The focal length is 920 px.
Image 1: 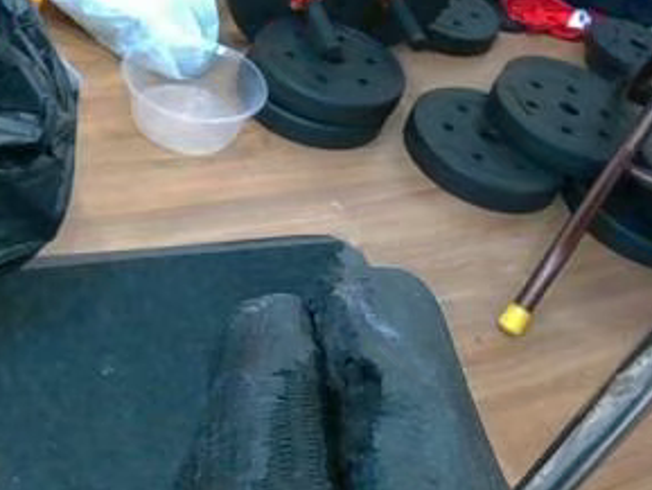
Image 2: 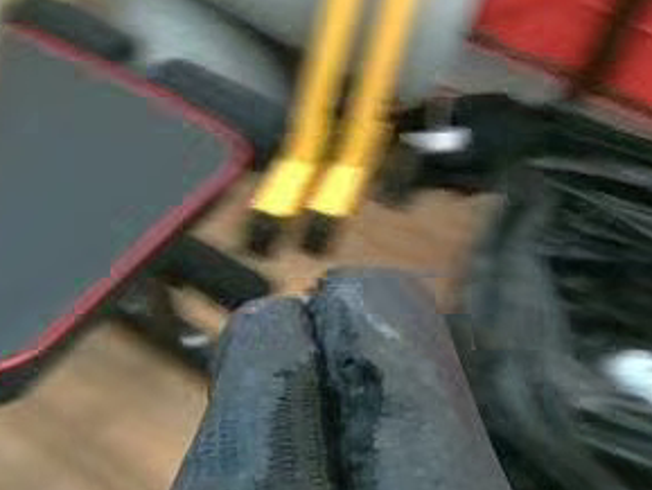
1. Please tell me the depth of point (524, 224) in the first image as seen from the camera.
43.5 inches.
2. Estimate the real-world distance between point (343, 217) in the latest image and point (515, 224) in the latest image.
13.3 inches.
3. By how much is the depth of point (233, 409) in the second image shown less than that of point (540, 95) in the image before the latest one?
44.2 inches.
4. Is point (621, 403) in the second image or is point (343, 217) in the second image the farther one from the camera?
Point (343, 217) in the second image.
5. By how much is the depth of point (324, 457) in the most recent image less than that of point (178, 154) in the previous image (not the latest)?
36.4 inches.
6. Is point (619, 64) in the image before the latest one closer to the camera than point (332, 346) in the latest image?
No.
